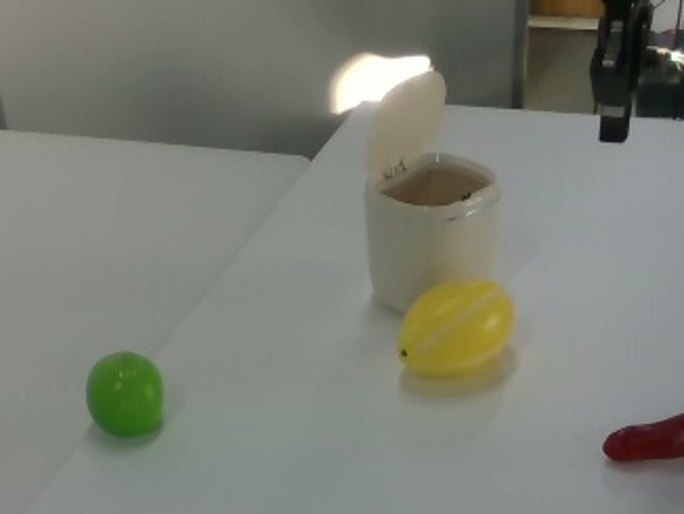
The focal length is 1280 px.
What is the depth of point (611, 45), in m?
0.972
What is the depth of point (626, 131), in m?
1.053
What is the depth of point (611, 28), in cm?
97.4
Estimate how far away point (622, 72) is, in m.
0.968
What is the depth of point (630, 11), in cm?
96.5
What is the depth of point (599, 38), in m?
1.002
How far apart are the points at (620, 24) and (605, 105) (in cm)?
8.1
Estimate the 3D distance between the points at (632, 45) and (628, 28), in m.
0.028
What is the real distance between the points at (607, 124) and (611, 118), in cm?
0.7
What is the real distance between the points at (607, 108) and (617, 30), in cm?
7.9
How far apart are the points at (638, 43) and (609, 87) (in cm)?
4.1
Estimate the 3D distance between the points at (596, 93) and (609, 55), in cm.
4.2
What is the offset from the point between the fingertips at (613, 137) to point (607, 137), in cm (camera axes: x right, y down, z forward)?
-0.8, 0.3, -1.1
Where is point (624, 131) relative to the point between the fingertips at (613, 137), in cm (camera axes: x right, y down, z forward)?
0.5, -0.2, -1.4
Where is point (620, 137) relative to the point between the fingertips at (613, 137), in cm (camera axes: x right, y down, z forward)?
0.1, 0.4, -1.5
